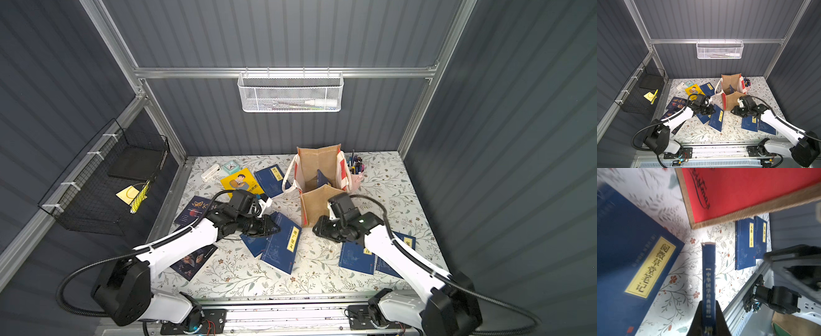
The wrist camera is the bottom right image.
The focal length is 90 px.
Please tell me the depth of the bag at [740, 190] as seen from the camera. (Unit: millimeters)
129 mm
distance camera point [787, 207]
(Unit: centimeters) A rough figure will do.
10 cm
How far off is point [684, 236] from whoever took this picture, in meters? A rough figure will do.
0.20 m
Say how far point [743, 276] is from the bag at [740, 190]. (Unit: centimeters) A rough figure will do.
32 cm
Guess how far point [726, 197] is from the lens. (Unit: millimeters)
146 mm
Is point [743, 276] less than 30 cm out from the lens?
No
